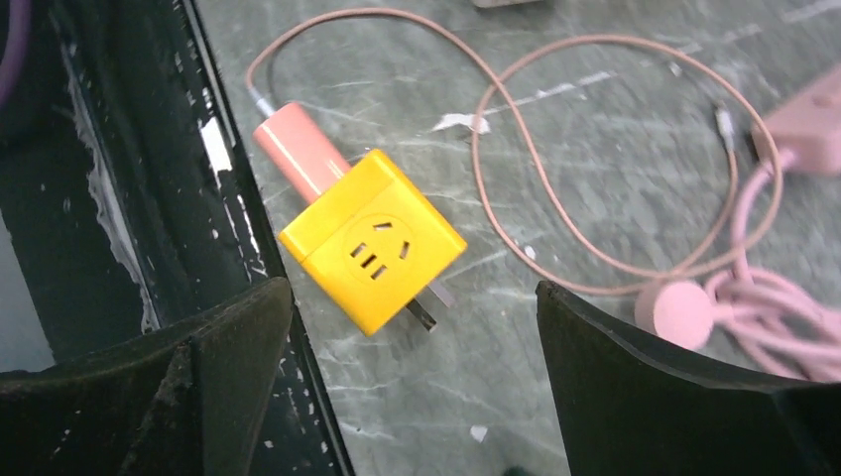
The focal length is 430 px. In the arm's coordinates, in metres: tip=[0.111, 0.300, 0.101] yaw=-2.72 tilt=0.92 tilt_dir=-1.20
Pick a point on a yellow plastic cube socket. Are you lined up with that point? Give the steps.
Yellow plastic cube socket: at (372, 240)
Spot straight below the gripper: (409, 284)
Error right in the image: about -0.016 m
Error up in the image: about 0.018 m
Image right, in the arm's axes = (cos(yaw), sin(yaw)) = (cos(-2.72), sin(-2.72)) = (-0.912, -0.409)
Image up, in the arm's axes = (-sin(yaw), cos(yaw)) = (0.409, -0.912)
Move = error right * image right + error up * image up = -0.016 * (-0.912, -0.409) + 0.018 * (0.409, -0.912) = (0.022, -0.010) m
Goal = tip + move = (0.111, 0.300) + (0.022, -0.010) = (0.133, 0.290) m
Length of the move = sqrt(0.022^2 + (-0.010)^2) = 0.024 m
Lined up (within 0.02 m)? 0.024 >= 0.02, so no
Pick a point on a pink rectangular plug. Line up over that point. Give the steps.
Pink rectangular plug: at (804, 123)
Spot straight below the gripper: (409, 284)
Error right in the image: about 0.212 m
Error up in the image: about 0.084 m
Image right, in the arm's axes = (cos(yaw), sin(yaw)) = (cos(-2.72), sin(-2.72)) = (-0.912, -0.409)
Image up, in the arm's axes = (-sin(yaw), cos(yaw)) = (0.409, -0.912)
Move = error right * image right + error up * image up = 0.212 * (-0.912, -0.409) + 0.084 * (0.409, -0.912) = (-0.159, -0.163) m
Goal = tip + move = (0.111, 0.300) + (-0.159, -0.163) = (-0.048, 0.137) m
Length of the move = sqrt((-0.159)^2 + (-0.163)^2) = 0.228 m
Already lined up (within 0.02 m)? 0.228 >= 0.02, so no
